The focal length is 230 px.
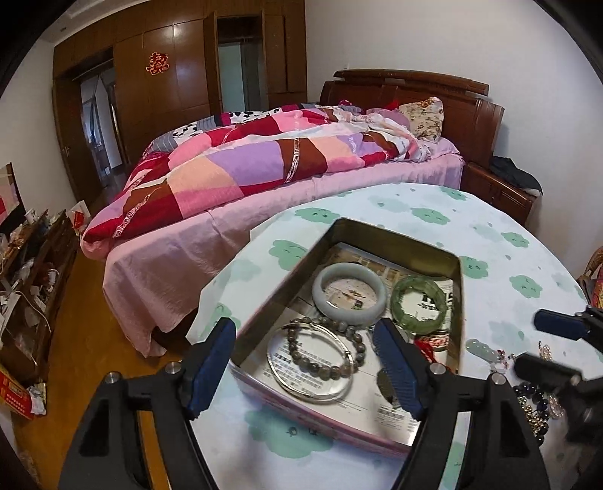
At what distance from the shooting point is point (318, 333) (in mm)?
191

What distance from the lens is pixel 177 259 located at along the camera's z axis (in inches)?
24.72

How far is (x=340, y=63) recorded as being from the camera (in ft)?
6.607

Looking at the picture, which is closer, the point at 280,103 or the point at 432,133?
the point at 432,133

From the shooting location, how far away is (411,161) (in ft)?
3.415

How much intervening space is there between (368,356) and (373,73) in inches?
95.94

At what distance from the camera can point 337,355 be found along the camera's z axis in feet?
0.576

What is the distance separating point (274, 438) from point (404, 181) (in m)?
1.078

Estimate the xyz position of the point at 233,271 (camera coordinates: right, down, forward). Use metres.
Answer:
(-0.078, 0.013, 0.248)

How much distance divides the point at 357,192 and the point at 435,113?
1441mm

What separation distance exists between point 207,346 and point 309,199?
73.4cm

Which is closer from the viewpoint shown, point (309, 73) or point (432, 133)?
point (432, 133)

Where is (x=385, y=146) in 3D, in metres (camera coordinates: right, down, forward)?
(0.406, -0.565, 1.003)

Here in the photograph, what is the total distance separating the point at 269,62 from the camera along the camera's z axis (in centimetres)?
219.5

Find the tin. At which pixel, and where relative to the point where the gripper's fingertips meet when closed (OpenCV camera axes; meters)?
(392, 236), offset (0.096, -0.061, 0.108)

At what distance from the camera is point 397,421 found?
0.129m

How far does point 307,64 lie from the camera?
98.28 inches
